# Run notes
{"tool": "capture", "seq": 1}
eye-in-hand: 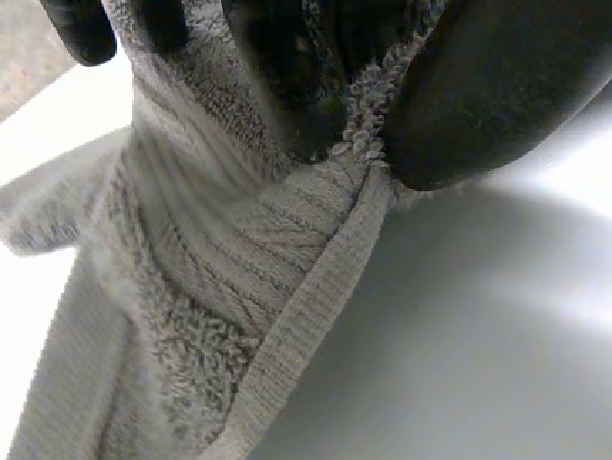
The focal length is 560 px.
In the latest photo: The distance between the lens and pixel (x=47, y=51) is 0.564 m.
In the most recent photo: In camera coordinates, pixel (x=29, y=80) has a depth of 0.563 m.
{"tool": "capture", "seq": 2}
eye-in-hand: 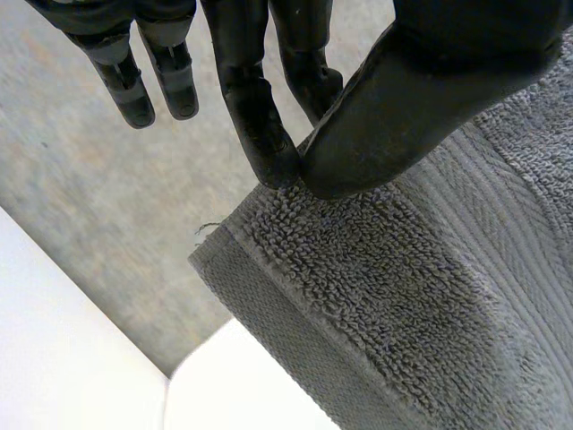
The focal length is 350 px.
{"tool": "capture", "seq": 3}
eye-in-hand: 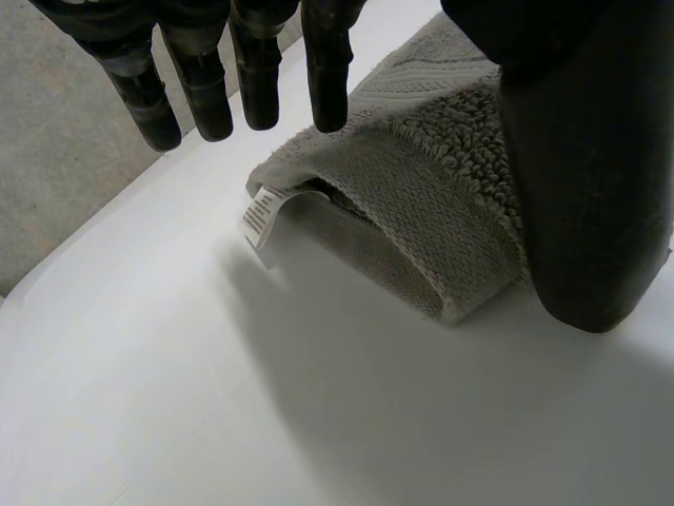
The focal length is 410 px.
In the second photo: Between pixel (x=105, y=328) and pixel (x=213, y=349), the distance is 0.194 m.
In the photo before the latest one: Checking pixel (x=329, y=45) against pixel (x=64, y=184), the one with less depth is pixel (x=64, y=184).
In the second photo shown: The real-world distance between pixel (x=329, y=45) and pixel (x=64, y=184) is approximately 0.583 m.
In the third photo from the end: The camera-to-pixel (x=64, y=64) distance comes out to 0.576 m.
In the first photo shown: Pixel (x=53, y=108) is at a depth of 0.513 m.
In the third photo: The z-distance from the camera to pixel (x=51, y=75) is 0.515 m.
